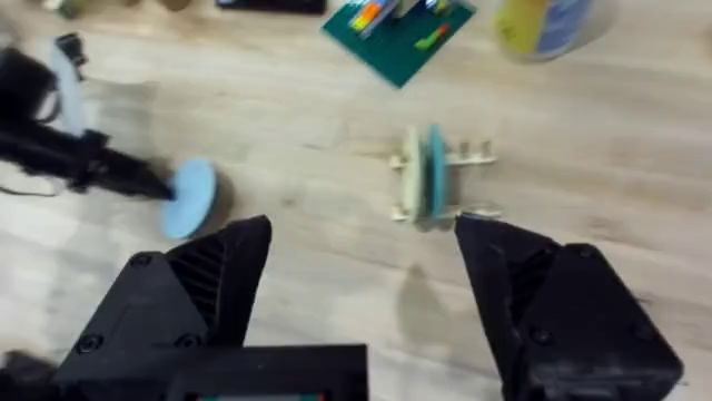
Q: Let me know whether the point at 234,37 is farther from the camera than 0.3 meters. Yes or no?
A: Yes
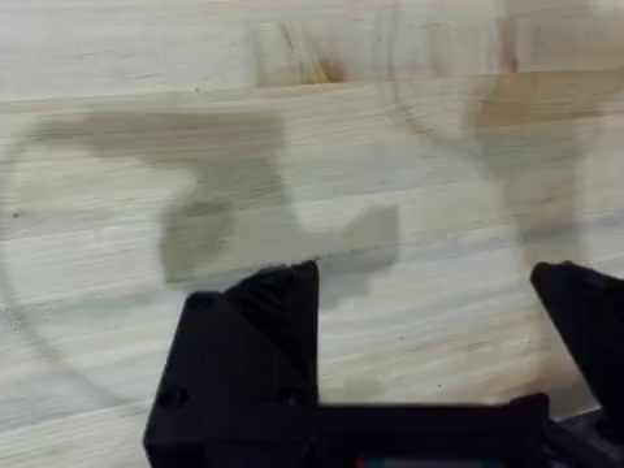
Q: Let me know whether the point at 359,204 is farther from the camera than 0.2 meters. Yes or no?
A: Yes
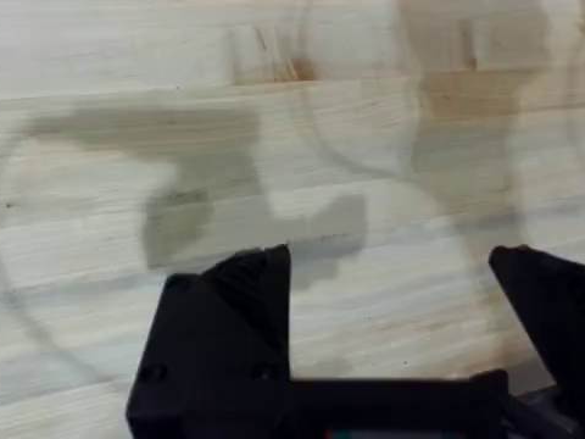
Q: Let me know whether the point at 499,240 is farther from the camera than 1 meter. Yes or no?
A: No
